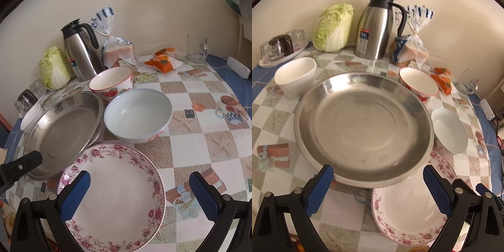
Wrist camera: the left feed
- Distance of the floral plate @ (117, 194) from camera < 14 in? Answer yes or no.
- Yes
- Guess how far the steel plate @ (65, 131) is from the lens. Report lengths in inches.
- Approximately 9.7 in
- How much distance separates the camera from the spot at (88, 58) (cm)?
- Approximately 39.8 cm
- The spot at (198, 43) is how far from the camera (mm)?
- Approximately 311 mm
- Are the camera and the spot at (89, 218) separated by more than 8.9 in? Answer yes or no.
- No
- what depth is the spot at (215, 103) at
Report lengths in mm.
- Approximately 219 mm
